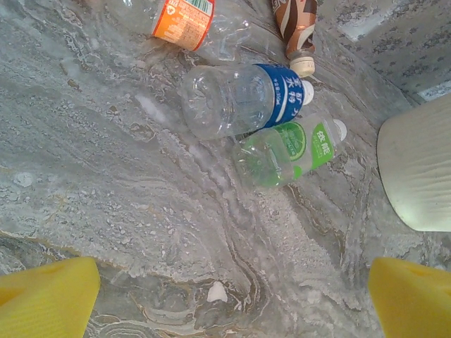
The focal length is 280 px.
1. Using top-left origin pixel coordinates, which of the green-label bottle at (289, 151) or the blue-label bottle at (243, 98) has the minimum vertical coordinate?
the blue-label bottle
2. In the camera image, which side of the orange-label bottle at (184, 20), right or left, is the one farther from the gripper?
left
